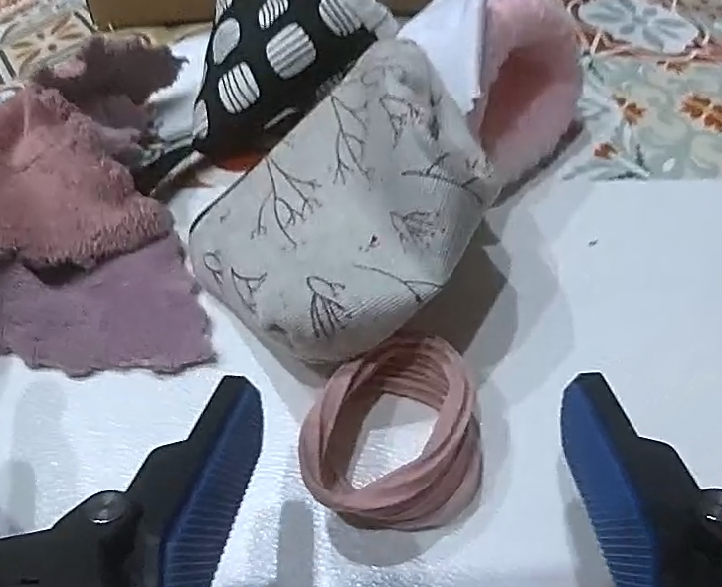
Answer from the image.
Let me know the depth of point (510, 478). Give it in mm. A rough figure will do. Return JSON.
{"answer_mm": 148}
Based on this photo, what's the distance between point (81, 450) and point (284, 205)? Give it in mm. A rough figure will do. Return JSON.
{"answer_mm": 94}
how far between point (185, 75) and point (620, 326)
Give it in mm. A rough figure will do. Return JSON.
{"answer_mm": 220}
What distance separates point (185, 75) from the camera? Give it in mm. A rough figure will do. Return JSON.
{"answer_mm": 271}
